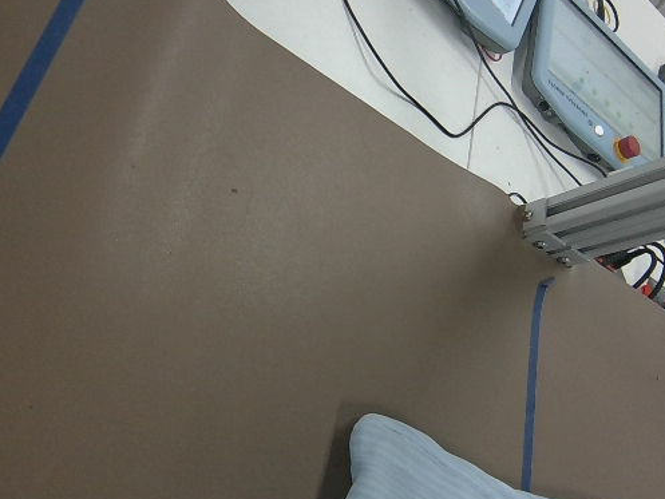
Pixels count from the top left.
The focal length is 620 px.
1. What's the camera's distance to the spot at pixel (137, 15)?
35.2 cm
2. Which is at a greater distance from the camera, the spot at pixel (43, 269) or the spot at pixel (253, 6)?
the spot at pixel (253, 6)
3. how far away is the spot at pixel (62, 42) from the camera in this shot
32.1 cm
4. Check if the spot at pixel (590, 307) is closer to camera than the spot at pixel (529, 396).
no
